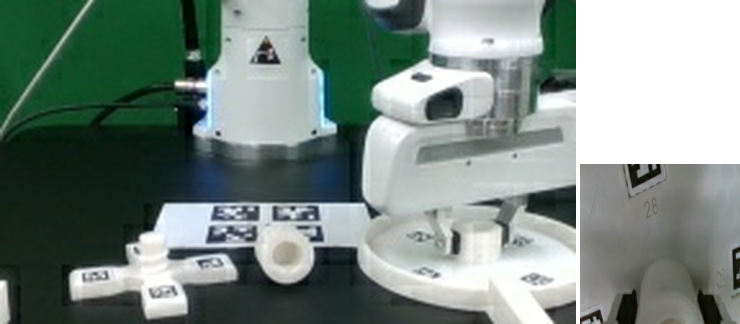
[request] Estimate the distance from the camera to pixel <592, 181>. Measure in cm.
[reply] Approximately 7.5 centimetres.
[request] Let me know the depth of pixel <625, 197>. Measure in cm.
[reply] Roughly 7.7 centimetres from the viewpoint.
[request] Could you estimate how far pixel <661, 213> is from the camera, in cm?
[reply] Depth: 7.9 centimetres.
